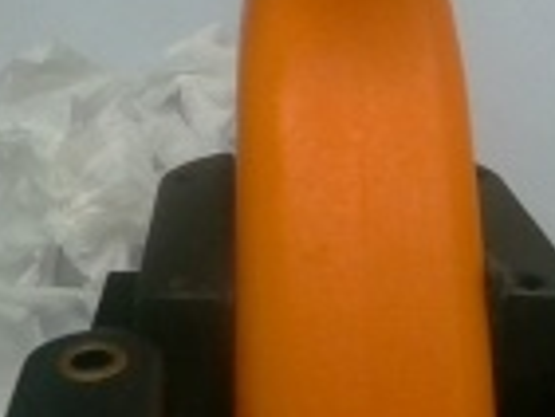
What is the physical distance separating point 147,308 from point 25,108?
165mm

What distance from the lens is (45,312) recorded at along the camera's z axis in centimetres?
22.1

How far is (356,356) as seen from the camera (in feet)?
0.246

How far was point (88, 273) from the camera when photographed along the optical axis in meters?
0.227

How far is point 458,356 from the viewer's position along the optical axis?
0.075 metres

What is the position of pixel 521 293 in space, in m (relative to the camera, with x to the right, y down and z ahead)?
(0.022, 0.008, 0.078)

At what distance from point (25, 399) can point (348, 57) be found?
4.4 centimetres

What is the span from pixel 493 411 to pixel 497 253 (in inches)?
0.62

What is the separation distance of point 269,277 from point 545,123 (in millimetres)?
204

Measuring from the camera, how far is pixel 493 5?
11.72 inches

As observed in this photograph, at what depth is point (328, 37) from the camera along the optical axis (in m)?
0.086

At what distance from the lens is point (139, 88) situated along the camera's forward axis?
27.8 cm

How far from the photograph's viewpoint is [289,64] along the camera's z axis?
0.086 m

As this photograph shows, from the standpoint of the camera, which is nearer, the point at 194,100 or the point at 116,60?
the point at 194,100

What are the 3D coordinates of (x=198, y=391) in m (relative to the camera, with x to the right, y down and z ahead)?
(-0.007, 0.017, 0.079)

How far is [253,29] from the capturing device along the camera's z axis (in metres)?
0.090

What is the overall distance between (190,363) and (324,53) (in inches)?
1.31

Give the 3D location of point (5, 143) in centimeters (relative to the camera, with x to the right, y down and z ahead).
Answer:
(-7.0, -1.7, 21.8)
